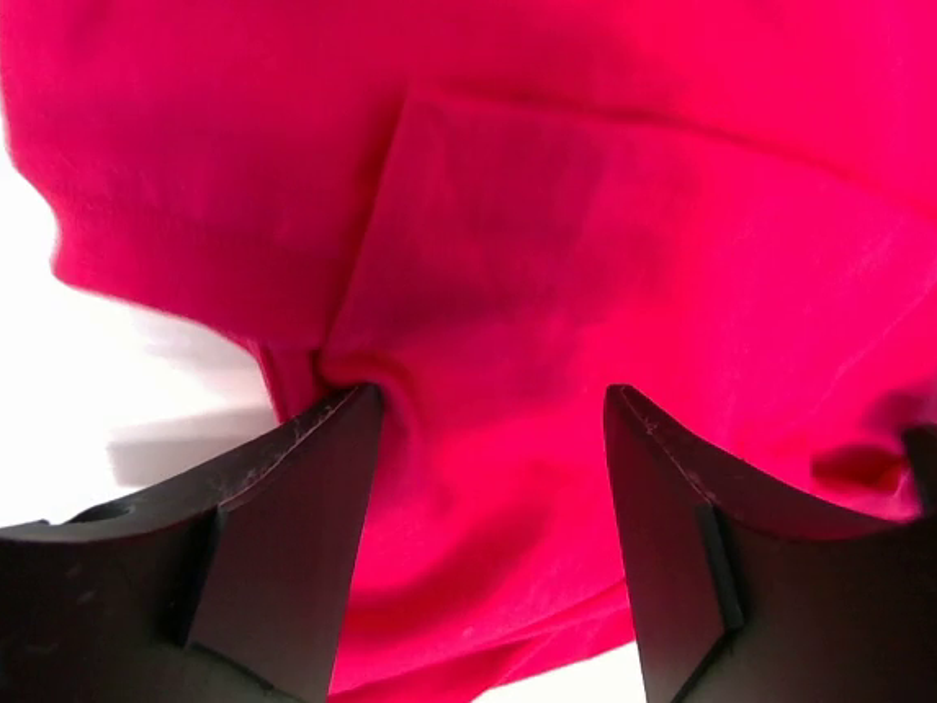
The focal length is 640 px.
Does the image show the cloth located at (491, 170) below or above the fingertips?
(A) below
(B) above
B
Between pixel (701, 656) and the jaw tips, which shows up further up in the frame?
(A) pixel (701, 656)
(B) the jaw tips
B
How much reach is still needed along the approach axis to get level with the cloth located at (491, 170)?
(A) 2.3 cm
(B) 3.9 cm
A
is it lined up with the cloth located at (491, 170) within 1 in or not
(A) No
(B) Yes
A
